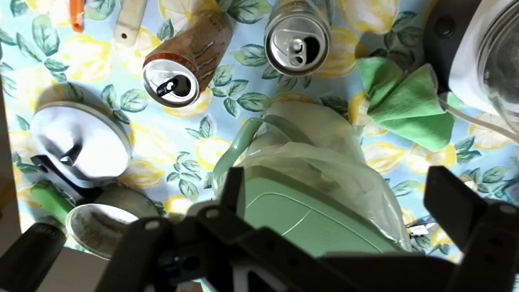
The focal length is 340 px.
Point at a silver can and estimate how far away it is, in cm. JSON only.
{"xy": [298, 44], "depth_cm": 28.2}
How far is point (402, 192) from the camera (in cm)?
57.1
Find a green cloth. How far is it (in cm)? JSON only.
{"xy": [405, 107], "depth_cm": 42.6}
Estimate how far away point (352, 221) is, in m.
0.288
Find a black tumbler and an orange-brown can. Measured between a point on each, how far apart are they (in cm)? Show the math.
Black tumbler: at (23, 259), depth: about 61.2 cm
Orange-brown can: at (180, 71), depth: about 30.7 cm
Offset in the image plane: about 46.5 cm
Depth offset = 61.2 - 30.7 = 30.5 cm
Total distance = sqrt(offset in the image plane^2 + depth offset^2) = sqrt(46.5^2 + 30.5^2) = 55.6 cm
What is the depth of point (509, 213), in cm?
11.3
